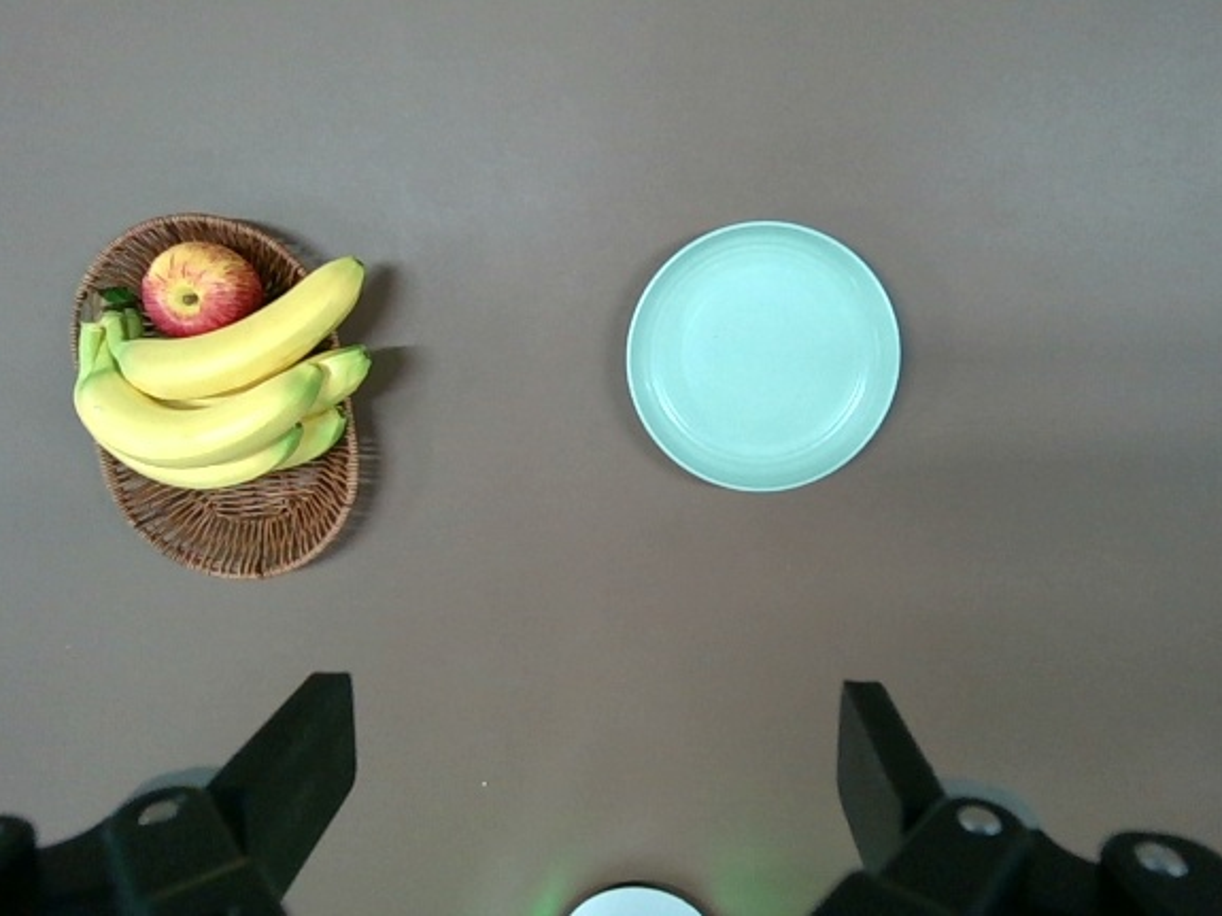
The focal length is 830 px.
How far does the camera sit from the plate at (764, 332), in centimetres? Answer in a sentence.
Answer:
From the lens, the plate at (764, 332) is about 61.8 centimetres away.
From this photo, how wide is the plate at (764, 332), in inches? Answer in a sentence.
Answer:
The physical width of the plate at (764, 332) comes out to 7.9 inches.
